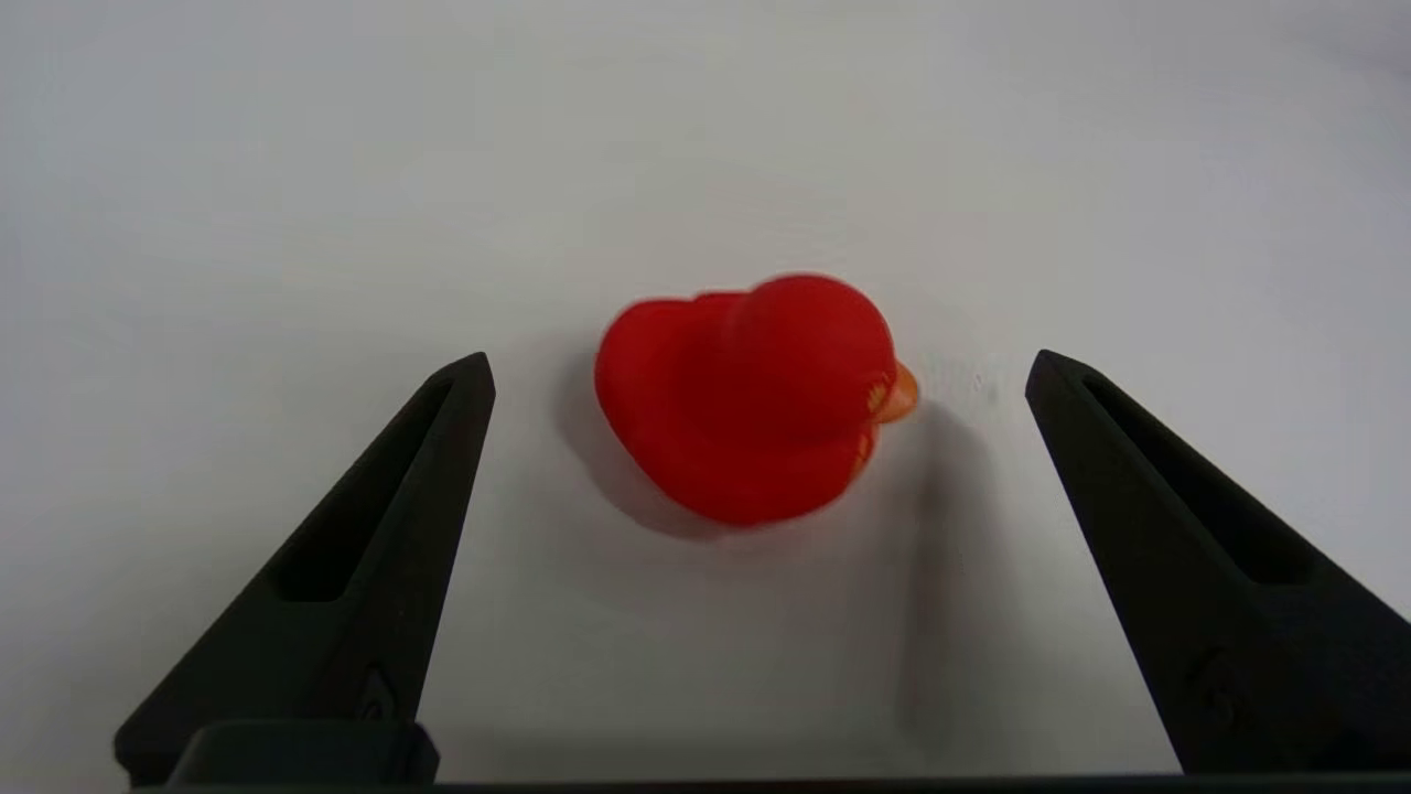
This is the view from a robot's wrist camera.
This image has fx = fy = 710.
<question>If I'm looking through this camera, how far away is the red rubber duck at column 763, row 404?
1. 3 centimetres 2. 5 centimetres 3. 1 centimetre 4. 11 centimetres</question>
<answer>4. 11 centimetres</answer>
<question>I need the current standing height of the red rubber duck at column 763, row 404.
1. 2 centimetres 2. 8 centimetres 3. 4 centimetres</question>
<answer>3. 4 centimetres</answer>
